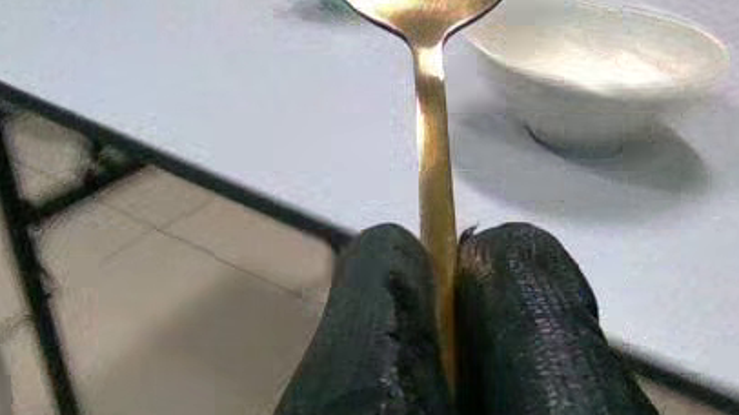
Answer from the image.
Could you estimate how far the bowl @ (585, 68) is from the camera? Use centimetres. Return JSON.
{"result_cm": 45.1}

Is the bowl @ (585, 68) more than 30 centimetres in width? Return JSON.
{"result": false}

